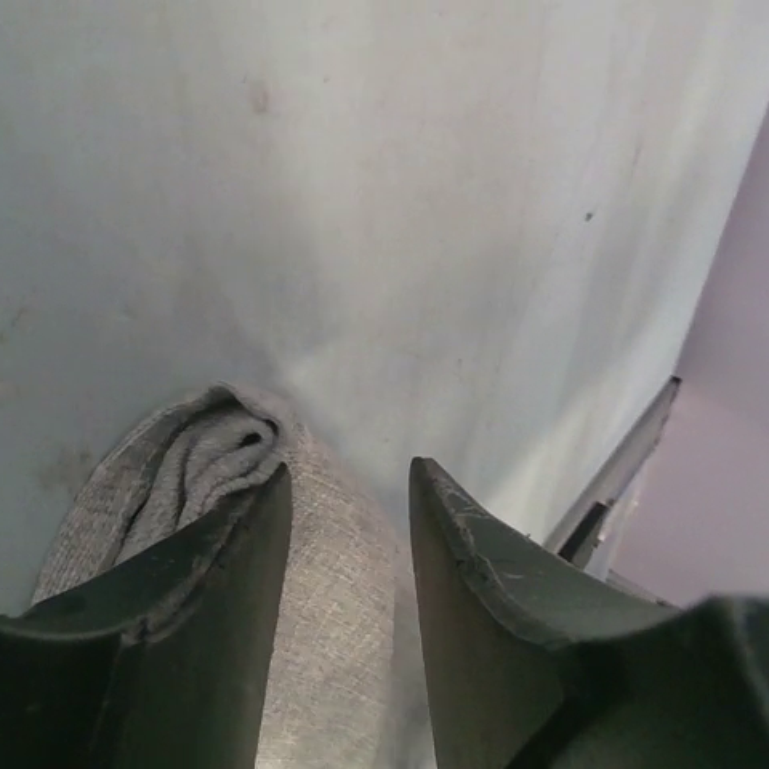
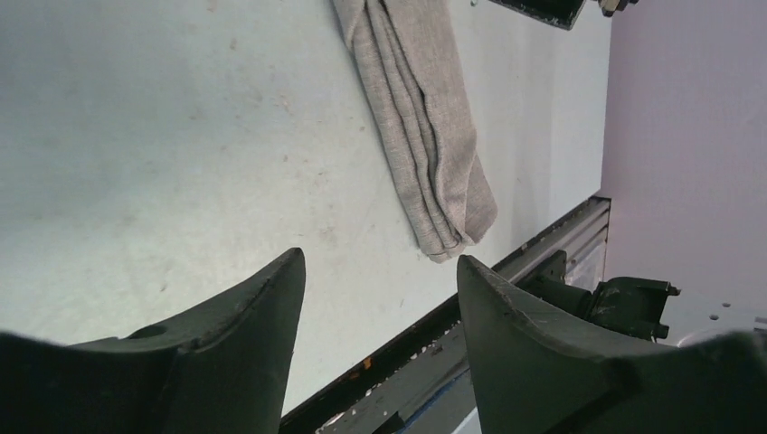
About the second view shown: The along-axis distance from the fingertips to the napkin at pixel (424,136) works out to 5.6 in.
